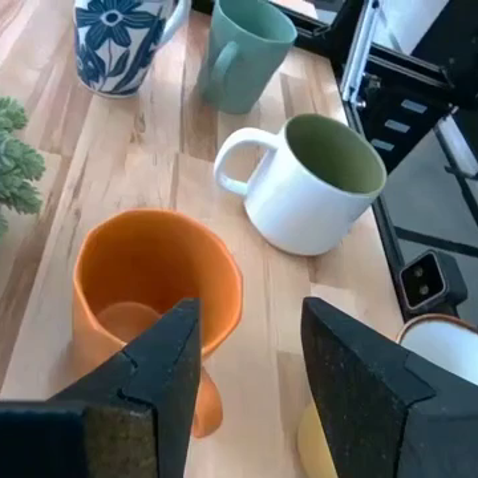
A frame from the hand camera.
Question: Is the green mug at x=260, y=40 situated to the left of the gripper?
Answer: no

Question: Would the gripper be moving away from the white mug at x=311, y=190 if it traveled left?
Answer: yes

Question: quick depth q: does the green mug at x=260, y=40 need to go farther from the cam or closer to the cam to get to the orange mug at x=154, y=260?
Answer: closer

